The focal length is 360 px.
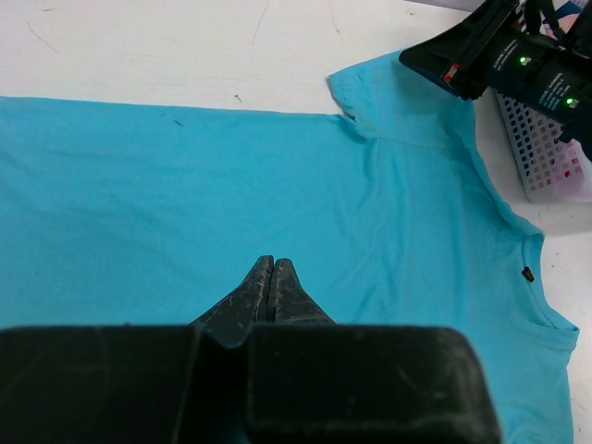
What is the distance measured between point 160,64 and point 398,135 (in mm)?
282

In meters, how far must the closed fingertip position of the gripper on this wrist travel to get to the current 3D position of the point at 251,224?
0.214

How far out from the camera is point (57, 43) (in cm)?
34.4

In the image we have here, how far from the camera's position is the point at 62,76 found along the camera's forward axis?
33.8 centimetres

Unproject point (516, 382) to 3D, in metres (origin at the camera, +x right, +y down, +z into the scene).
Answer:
(0.261, 0.180, 0.412)

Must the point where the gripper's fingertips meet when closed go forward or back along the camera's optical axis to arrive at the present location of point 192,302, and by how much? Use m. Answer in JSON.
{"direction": "forward", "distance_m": 0.175}

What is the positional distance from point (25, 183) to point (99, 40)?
6.34 inches

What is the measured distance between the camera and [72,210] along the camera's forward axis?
0.314 m

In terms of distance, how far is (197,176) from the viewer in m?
0.356

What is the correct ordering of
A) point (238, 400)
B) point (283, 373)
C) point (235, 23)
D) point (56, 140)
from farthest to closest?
point (235, 23)
point (56, 140)
point (238, 400)
point (283, 373)

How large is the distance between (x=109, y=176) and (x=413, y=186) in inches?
12.94

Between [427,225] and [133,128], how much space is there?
33.6 centimetres

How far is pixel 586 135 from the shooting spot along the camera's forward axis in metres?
0.309

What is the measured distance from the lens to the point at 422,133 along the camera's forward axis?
1.503ft

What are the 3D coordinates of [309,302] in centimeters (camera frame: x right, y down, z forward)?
(0.5, 2.1, 9.7)

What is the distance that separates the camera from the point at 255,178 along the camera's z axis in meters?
0.374

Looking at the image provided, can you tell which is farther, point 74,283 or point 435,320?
point 435,320

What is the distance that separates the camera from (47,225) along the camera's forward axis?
305 millimetres

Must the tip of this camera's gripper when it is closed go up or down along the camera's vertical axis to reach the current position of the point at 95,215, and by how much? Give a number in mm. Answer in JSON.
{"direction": "up", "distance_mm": 26}

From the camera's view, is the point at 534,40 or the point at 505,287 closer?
the point at 534,40

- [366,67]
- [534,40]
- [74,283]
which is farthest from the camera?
[366,67]

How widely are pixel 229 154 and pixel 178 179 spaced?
59mm

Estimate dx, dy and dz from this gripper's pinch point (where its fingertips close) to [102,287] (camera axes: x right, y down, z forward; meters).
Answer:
(-0.153, 0.036, 0.157)

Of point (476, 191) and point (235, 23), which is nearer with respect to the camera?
point (235, 23)

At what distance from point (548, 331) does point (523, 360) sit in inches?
2.14

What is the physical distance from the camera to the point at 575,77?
321 mm

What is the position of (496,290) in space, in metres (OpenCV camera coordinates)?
(0.249, 0.079, 0.433)
